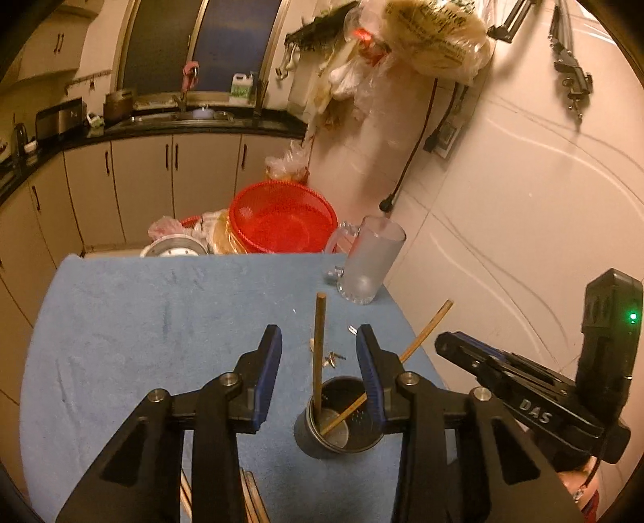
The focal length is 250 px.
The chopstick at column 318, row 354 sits 173 mm from the camera.
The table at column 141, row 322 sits 298 mm from the camera.
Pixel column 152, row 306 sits 325 mm from the camera.
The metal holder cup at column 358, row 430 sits 241 mm from the camera.
